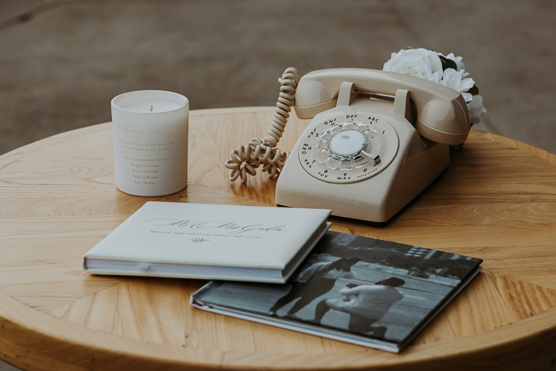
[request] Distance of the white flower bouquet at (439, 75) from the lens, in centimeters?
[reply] The camera is 109.2 cm from the white flower bouquet at (439, 75).
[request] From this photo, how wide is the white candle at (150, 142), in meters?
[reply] I'd estimate 0.082 m.
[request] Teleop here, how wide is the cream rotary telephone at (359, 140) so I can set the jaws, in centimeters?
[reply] Best guess: 18.0 cm.
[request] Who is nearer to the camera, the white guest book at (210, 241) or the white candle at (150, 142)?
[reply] The white guest book, I think.
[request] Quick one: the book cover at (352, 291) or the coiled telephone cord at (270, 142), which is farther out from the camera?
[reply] The coiled telephone cord sits farther back.
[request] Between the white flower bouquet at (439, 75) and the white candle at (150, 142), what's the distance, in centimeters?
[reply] The distance is about 37.5 cm.
